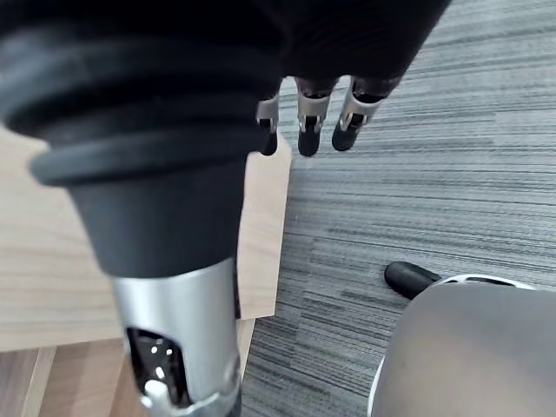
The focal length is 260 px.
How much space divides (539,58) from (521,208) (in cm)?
33.3

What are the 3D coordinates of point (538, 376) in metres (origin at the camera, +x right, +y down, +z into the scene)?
(0.138, 0.081, 0.129)

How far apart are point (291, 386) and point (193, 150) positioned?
67.1cm

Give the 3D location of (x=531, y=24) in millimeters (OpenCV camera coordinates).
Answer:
(577, -429, 548)

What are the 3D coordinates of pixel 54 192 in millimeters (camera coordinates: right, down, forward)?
(-186, -23, 224)

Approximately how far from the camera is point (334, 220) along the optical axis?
0.650m

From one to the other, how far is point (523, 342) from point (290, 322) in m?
0.527

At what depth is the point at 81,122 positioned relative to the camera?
0.049 metres

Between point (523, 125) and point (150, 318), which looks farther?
point (523, 125)

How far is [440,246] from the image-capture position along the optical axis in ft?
1.746

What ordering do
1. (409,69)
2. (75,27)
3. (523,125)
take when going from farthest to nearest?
(409,69), (523,125), (75,27)

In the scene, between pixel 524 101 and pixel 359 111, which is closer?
pixel 359 111

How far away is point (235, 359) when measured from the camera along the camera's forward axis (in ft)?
0.256

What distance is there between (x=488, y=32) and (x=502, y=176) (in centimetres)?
35.8

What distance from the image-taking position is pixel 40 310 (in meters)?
0.217

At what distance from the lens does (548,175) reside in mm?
478

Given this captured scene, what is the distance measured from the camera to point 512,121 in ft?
1.725

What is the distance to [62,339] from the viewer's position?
0.231 metres

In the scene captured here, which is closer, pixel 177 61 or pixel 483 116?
pixel 177 61

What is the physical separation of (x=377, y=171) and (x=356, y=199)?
8.3cm

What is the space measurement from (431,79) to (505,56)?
0.147 meters

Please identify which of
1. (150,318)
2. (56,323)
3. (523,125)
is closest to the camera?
(150,318)

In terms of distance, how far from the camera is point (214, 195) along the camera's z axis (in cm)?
6.2
